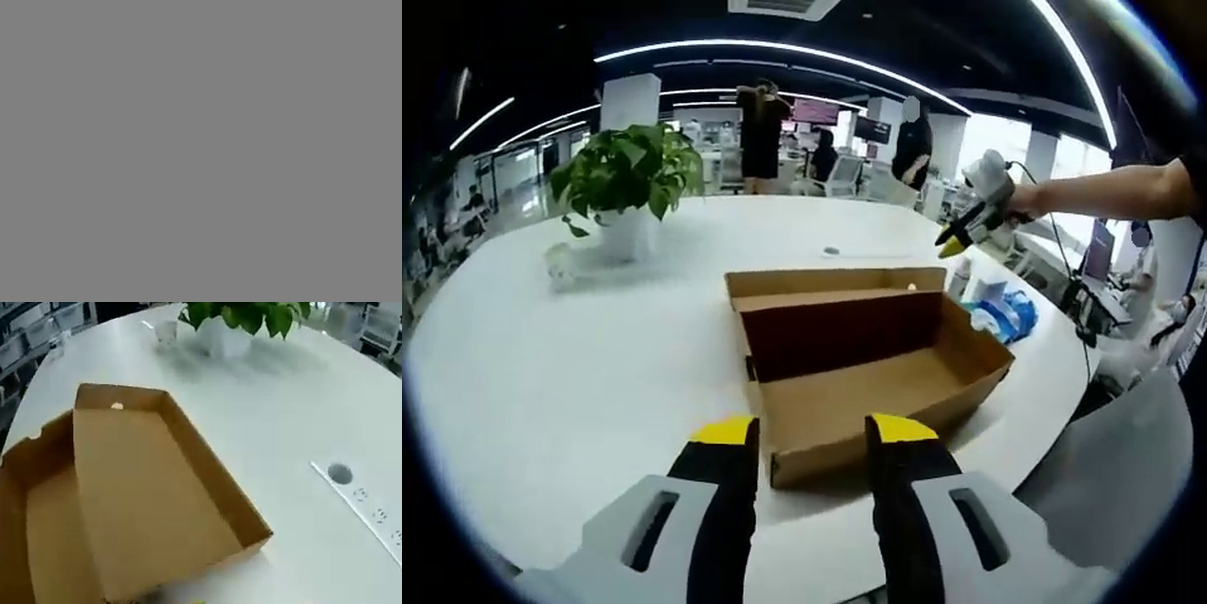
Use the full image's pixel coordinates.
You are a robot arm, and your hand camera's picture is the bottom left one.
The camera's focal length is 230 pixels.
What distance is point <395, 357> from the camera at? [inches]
80.9 in.
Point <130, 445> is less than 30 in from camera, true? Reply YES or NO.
YES.
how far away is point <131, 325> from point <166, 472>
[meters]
1.057 m.
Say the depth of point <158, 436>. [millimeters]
348 mm.
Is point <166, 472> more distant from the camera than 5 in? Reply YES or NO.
YES.
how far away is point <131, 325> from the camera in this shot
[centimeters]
103.6 cm.
